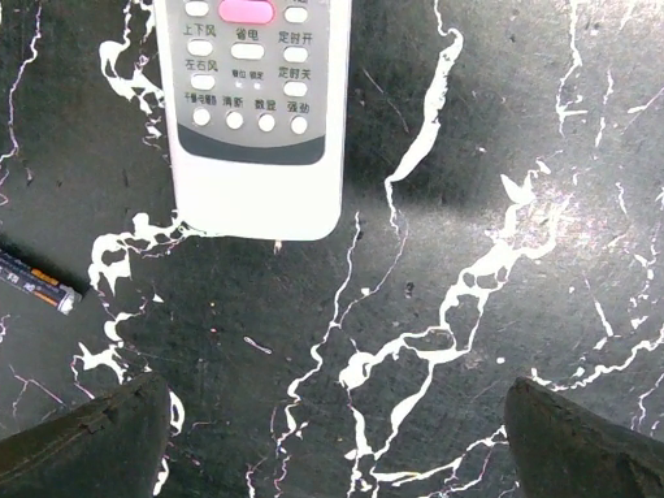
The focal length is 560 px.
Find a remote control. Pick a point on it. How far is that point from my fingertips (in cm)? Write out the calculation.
Where the fingertips would meet: at (335, 384), depth ≈ 14.9 cm
Remote control: at (252, 52), depth ≈ 15.3 cm
Ahead = object depth − fingertip depth = 15.3 − 14.9 = 0.4 cm
Right of the fingertips ≈ -2.3 cm
Down from the fingertips ≈ -9.0 cm
Straight-line distance = √(ahead² + right² + down²) = √(0.4² + (-2.3)² + (-9.0)²) = 9.3 cm
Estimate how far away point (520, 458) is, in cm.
13.7
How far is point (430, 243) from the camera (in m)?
0.199
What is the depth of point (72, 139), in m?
0.190
